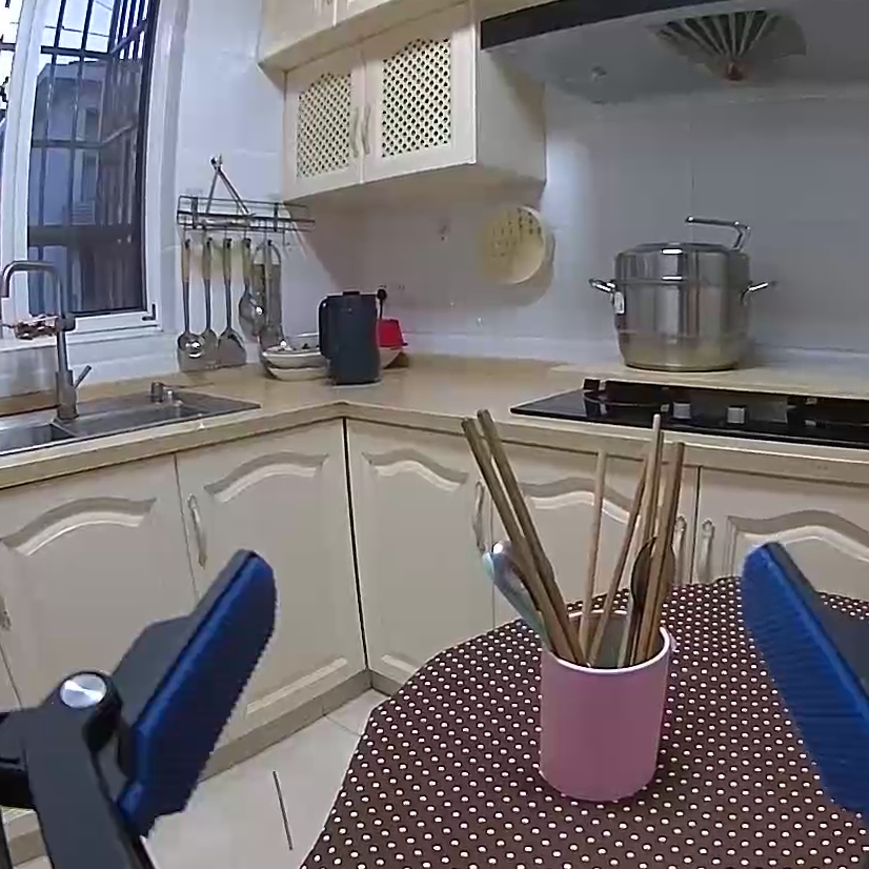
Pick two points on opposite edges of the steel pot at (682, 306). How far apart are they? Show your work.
Physical span ≈ 28.5 cm
Opposite edges: (616, 331), (749, 278)
Apparent span = √((749 - 616)² + (331 - 278)²) = 143 px
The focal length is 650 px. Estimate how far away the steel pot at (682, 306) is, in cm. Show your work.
Distance from the camera = focal length × physical span / apparent span = 650 × 28.5 / 143 = 129.5 cm
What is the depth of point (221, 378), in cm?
172.1
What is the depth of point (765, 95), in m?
1.355
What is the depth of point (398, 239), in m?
2.049
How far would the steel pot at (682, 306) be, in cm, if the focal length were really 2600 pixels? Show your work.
Distance from the camera = focal length × physical span / apparent span = 2600 × 28.5 / 143 = 518.2 cm
